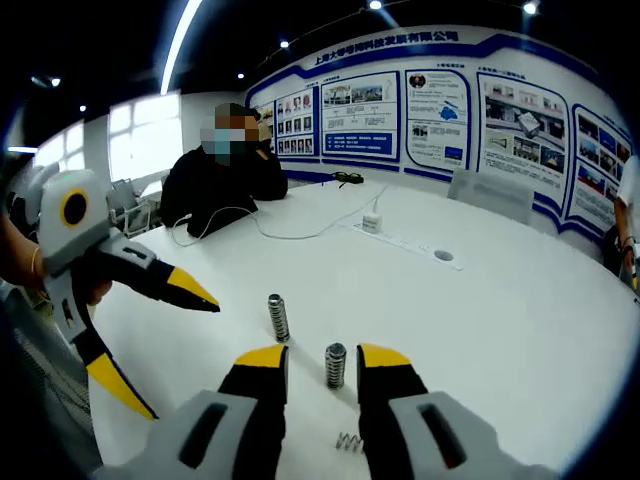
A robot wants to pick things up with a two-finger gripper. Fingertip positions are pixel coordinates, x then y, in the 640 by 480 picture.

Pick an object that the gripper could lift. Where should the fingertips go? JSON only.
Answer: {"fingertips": [[303, 354], [369, 382]]}

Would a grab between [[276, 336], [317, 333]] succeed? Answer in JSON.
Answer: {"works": false, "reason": "slips"}

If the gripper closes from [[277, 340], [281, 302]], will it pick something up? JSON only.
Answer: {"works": true}

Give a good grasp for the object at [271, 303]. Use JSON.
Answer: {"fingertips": [[272, 340], [285, 302]]}

